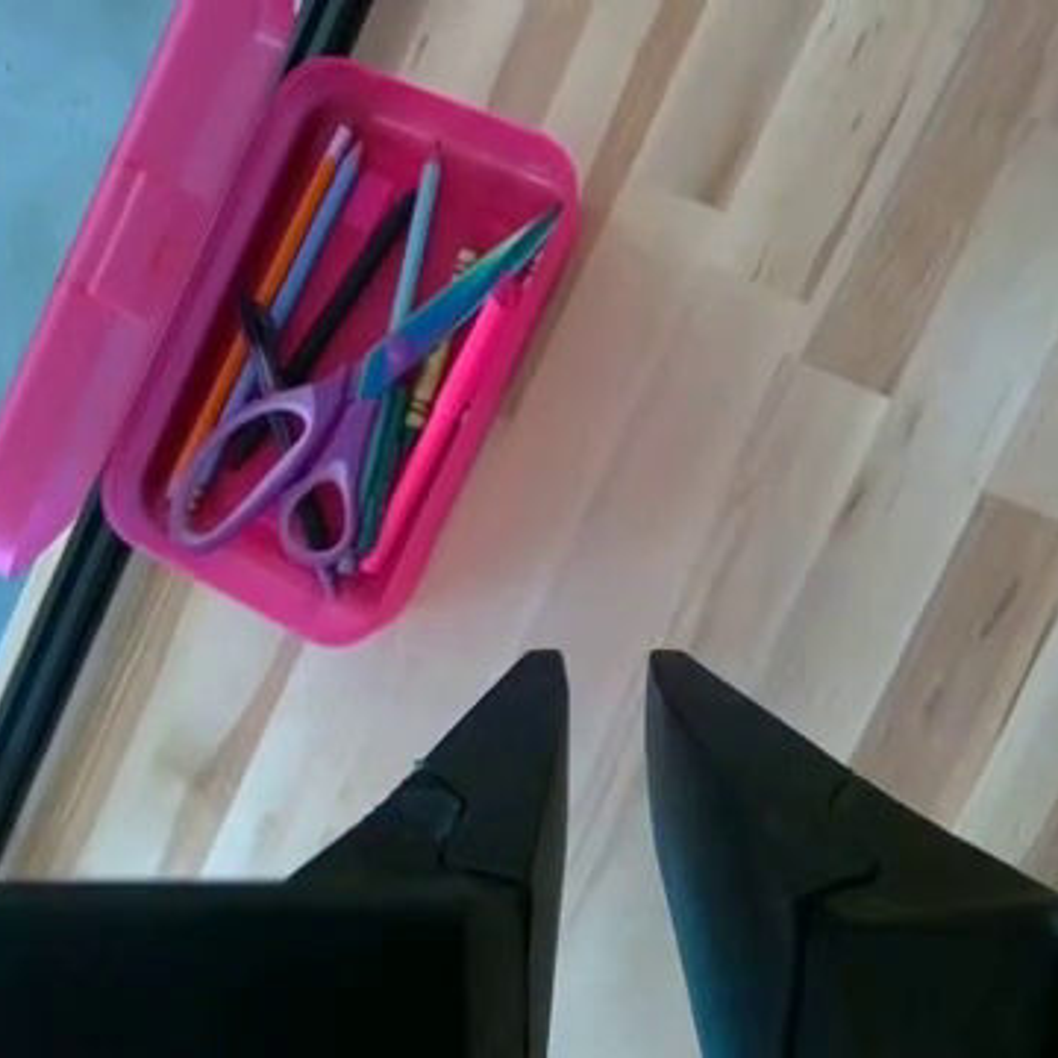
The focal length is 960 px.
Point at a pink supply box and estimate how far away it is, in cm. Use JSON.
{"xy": [224, 130], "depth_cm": 28.7}
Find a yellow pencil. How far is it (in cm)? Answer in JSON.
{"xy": [342, 133], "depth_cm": 41.8}
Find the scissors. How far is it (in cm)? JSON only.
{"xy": [330, 407], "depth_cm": 39.6}
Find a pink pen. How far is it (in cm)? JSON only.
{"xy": [474, 354], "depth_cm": 39.3}
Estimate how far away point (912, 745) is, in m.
0.361
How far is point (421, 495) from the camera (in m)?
0.400
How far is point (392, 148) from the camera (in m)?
0.414
